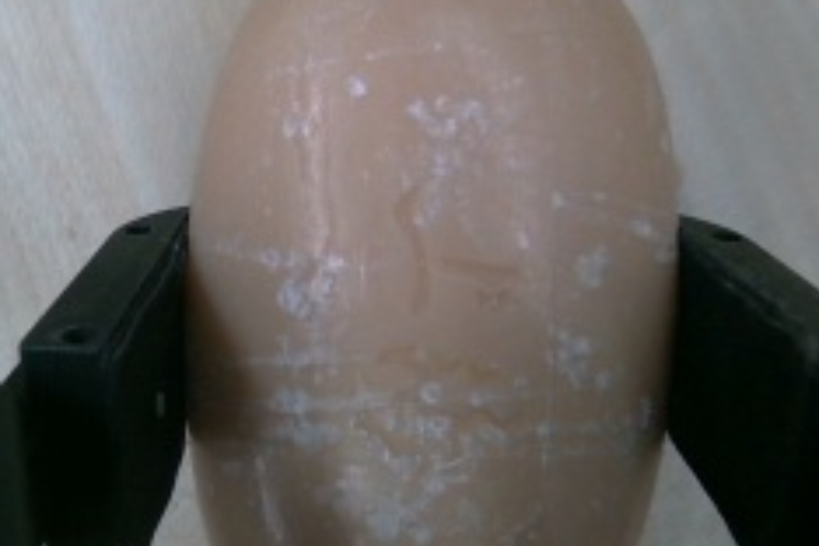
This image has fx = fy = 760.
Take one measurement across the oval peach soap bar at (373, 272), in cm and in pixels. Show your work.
Real size ≈ 5.2 cm
Edges: (190, 272), (673, 272)
Size in the image = 673 − 190 = 483 px
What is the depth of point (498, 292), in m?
0.07
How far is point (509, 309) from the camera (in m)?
0.07
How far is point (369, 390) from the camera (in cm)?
7.0
